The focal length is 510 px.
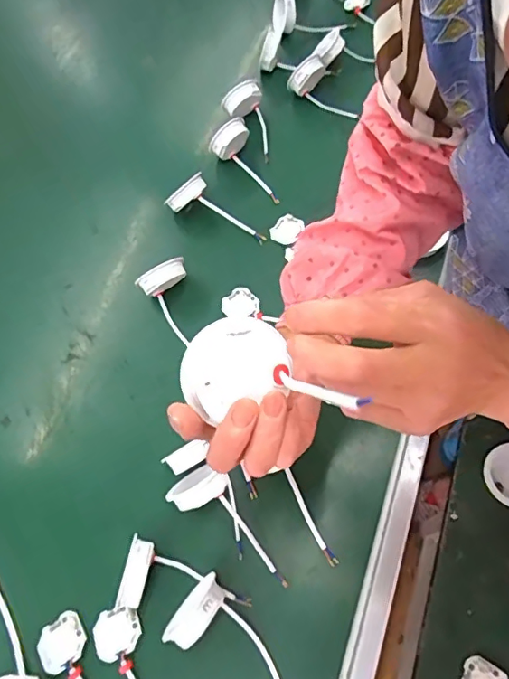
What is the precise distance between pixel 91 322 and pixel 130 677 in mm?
422

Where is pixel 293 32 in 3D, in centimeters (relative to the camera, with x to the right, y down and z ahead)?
(7.0, -55.9, 87.8)

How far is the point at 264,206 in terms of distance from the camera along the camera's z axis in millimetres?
759

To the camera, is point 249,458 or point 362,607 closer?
point 249,458

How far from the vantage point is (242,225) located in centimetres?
74.9

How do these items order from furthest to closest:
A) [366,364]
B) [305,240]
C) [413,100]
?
1. [305,240]
2. [413,100]
3. [366,364]

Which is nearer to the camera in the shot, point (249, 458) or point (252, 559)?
point (249, 458)

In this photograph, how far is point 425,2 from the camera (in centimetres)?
25.7

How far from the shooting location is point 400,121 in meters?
0.378

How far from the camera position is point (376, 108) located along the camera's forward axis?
0.414m

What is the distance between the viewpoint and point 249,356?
31.7 centimetres

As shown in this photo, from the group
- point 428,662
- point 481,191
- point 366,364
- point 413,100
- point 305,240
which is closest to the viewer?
point 366,364

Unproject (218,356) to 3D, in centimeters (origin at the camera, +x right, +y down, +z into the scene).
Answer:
(-2.2, 0.9, 31.9)

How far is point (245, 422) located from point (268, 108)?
0.732 metres

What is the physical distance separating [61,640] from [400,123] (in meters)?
0.607

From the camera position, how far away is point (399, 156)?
38.8 cm

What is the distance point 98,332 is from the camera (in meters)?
0.723

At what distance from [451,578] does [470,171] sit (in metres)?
0.454

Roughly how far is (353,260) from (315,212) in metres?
0.551

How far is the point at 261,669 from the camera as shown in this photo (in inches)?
21.15

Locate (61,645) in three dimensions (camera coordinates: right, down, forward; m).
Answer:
(-0.199, 0.315, 0.570)

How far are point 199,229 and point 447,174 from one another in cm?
41.9

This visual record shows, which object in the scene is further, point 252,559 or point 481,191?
point 252,559
